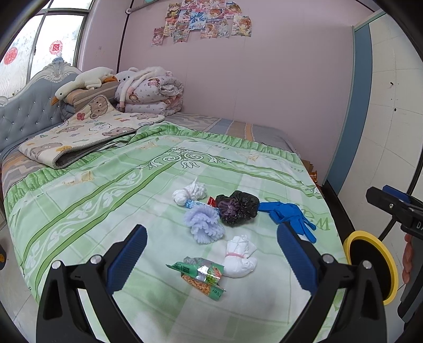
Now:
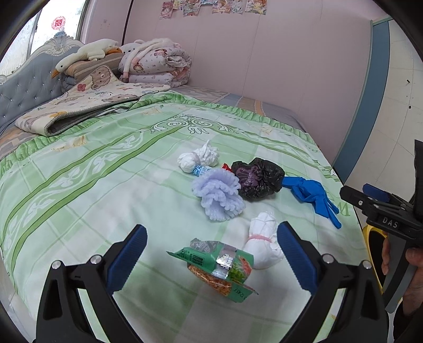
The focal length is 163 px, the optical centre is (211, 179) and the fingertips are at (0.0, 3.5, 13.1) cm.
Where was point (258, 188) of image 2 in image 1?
[236, 216]
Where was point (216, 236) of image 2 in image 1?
[202, 255]
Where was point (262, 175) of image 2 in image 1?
[239, 206]
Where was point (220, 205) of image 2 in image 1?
[204, 232]
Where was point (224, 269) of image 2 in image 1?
[203, 275]
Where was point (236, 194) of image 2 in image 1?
[216, 223]
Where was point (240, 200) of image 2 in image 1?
[220, 227]
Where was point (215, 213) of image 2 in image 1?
[202, 238]
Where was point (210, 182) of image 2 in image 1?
[196, 215]
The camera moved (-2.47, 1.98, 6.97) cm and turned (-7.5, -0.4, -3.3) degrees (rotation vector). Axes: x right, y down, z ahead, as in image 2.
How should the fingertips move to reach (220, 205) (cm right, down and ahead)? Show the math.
In image 1: (204, 232)
Lens distortion: small
Without the rotation = (204, 232) rotated by (7.5, 0.4, 3.3) degrees = (203, 209)
Shift in x = 203 − 220 = -17 px
Pixels from centre = 203 − 211 = -8 px
Depth = (focal length × move right − pixels from centre × move ahead) / shift = (163 × (-2.47) − (-8) × 6.97) / (-17) = (-402.61 − (-55.76)) / (-17) = -346.85 / (-17) = 20.4 cm
Right of the camera = (x − centre x) × depth / focal length = (220 − 211) × 20.4 / 163 = 1.1 cm
Down from the camera = (y − centre y) × depth / focal length = (205 − 179) × 20.4 / 163 = 3.3 cm
Offset = (right, down, depth) − fingertips = (1.1, 3.3, 20.4) − (0.0, 3.5, 13.1) = (1.1, -0.2, 7.3) cm
Between the fingers? no
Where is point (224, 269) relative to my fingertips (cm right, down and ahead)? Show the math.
In image 1: (203, 275)
Lens distortion: too large to triangulate
Depth ≈ 11.1 cm
Right of the camera ≈ 0.9 cm
Down from the camera ≈ 6.9 cm
Offset = (right, down, depth) − fingertips = (0.9, 6.9, 11.1) − (0.0, 3.5, 13.1) = (0.9, 3.4, -2.0) cm
Between the fingers? no
